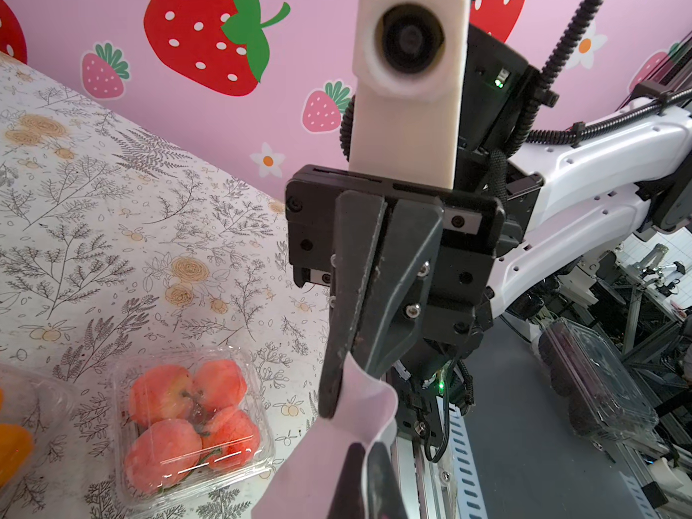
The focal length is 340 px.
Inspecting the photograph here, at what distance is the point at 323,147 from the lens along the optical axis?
592 mm

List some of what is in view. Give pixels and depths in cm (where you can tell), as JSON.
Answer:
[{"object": "small peach box", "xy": [190, 425], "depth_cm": 23.7}, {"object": "curled white sticker sheet", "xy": [314, 476]}]

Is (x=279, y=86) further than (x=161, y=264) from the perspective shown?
Yes

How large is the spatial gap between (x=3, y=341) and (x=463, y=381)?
42.9cm

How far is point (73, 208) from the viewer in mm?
379

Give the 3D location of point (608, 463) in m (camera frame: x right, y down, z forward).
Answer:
(0.413, 0.299, 0.490)

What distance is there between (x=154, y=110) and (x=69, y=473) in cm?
53.7

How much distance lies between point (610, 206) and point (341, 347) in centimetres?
33.5

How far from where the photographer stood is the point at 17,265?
0.306 metres

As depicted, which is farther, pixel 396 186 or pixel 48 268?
pixel 48 268

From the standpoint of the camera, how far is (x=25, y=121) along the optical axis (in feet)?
1.460

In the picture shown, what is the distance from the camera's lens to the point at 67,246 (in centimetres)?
34.3

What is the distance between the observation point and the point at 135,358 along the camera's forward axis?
0.960 ft

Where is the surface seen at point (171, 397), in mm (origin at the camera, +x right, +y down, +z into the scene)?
(-122, 92, 247)

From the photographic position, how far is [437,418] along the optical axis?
0.373m

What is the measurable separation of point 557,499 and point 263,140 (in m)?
0.653

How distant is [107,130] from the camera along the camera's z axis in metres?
0.512

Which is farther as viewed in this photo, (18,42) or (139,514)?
(18,42)
